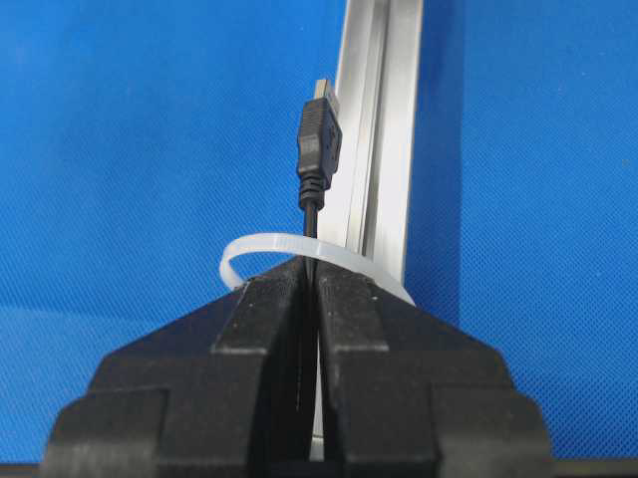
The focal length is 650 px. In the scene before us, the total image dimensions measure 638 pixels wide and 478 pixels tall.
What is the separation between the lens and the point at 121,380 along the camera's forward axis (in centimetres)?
7.5

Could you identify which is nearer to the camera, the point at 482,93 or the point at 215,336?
the point at 215,336

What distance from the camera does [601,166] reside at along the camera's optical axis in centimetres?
24.7

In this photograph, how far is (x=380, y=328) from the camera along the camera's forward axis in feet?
0.309

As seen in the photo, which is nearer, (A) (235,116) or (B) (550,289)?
(B) (550,289)

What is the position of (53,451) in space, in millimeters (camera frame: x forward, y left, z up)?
(66, 27, -21)

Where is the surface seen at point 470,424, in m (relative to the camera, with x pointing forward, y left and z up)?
(0.069, -0.016, -0.019)

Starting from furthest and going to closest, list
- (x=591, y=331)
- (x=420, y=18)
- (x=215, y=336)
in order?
(x=420, y=18), (x=591, y=331), (x=215, y=336)

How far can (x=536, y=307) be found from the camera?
0.220 metres

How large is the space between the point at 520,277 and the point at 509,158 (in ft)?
0.164

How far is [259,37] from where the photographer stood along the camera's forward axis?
27.7 centimetres

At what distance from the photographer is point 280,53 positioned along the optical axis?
0.273 m

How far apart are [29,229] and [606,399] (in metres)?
0.205

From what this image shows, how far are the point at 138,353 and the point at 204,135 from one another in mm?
183

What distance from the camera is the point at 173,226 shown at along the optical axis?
0.234m

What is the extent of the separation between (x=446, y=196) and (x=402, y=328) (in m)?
0.153

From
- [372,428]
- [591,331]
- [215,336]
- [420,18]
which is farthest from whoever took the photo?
[420,18]

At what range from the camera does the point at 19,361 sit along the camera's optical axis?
210 millimetres

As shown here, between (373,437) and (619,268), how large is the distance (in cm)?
18.9

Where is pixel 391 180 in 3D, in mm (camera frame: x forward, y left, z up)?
(211, -25, 22)

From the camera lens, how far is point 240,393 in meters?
0.073
